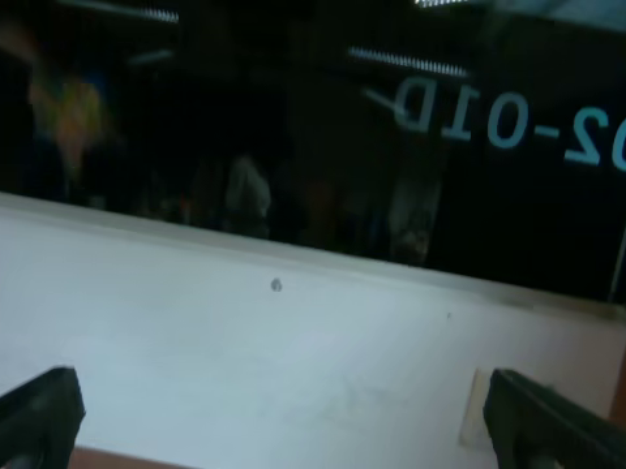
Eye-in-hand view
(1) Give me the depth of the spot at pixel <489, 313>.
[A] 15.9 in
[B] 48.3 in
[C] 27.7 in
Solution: C
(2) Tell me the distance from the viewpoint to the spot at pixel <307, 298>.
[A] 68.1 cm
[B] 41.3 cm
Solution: A
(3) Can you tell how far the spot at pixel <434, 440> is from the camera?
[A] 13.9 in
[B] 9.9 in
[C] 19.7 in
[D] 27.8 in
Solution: D
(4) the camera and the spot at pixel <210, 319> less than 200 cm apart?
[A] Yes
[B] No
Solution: A
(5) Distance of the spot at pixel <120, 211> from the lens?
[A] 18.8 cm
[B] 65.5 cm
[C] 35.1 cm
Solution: B
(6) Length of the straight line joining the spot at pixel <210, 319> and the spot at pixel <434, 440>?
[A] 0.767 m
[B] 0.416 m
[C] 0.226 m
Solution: B
